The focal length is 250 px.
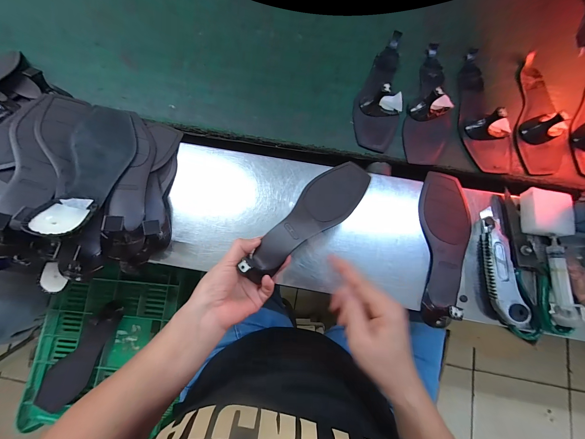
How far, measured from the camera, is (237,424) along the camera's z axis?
0.19m

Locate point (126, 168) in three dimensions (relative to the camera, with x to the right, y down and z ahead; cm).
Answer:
(-24.0, -7.4, 35.9)

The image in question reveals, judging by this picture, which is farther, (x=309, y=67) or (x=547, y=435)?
(x=547, y=435)

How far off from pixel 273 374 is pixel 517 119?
57.4 cm

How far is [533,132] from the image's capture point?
43.1 centimetres

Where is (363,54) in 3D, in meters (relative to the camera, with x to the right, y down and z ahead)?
(0.134, -0.311, 0.469)

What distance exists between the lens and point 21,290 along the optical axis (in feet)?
1.87

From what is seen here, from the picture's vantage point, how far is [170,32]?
18.89 inches

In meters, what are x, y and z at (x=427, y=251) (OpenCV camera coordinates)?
(0.203, 0.048, 0.373)

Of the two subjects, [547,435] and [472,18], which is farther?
[547,435]

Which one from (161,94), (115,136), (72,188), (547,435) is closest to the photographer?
(72,188)

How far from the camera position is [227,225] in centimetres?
38.3

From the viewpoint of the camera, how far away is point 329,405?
0.24 metres

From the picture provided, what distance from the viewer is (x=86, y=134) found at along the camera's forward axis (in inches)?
14.29

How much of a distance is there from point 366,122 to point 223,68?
0.29 meters

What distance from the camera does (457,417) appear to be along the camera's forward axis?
106.8cm

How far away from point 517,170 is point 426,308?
0.29 m

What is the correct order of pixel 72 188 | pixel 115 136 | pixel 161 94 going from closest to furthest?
pixel 72 188, pixel 115 136, pixel 161 94

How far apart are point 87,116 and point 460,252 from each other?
0.60 m

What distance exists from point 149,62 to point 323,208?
0.44m

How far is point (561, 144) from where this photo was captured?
0.43m

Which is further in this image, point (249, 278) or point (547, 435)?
point (547, 435)

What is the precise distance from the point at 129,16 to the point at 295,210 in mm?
530
